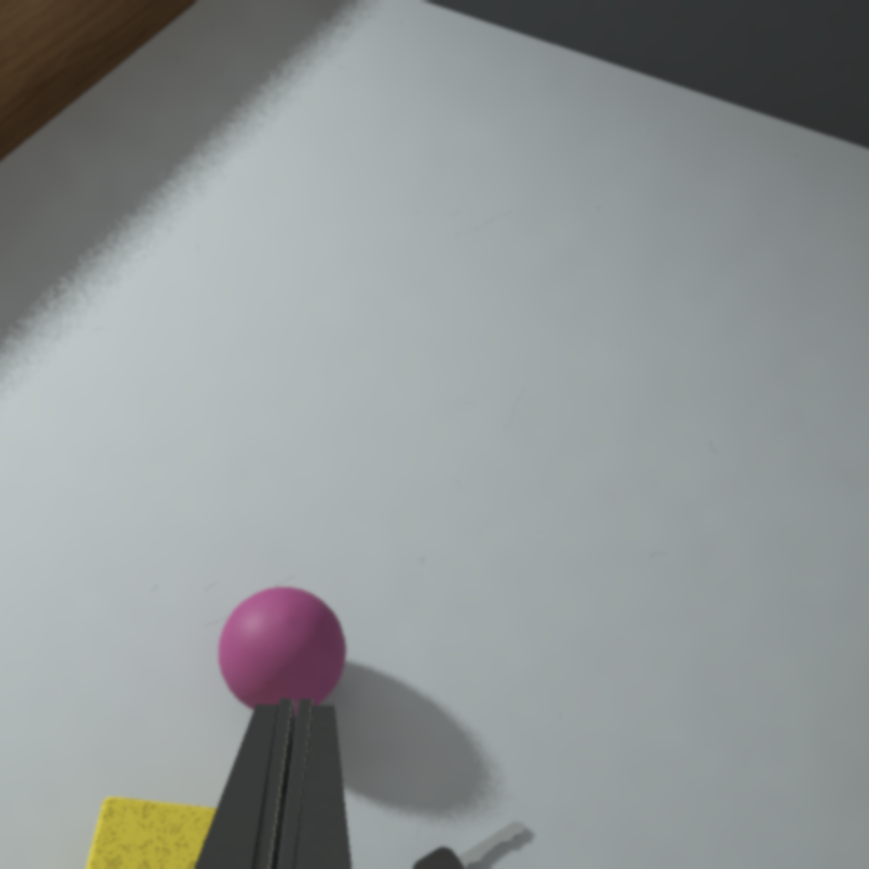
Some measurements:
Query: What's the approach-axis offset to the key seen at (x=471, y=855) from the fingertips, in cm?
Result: 24.6
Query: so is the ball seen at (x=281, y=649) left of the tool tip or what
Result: yes
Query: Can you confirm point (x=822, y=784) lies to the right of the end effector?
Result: yes
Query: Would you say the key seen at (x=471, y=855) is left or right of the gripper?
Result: right
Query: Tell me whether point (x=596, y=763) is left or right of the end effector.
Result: right
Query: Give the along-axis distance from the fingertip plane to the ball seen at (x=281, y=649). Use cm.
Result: 27.5
